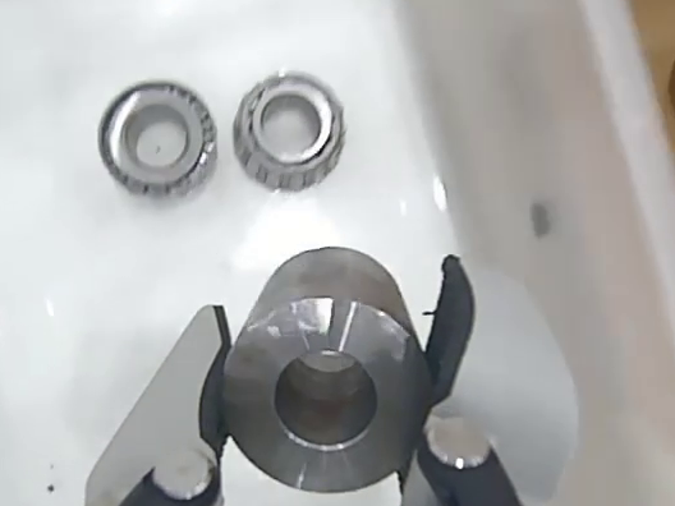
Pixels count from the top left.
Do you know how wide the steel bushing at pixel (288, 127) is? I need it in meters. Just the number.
0.04
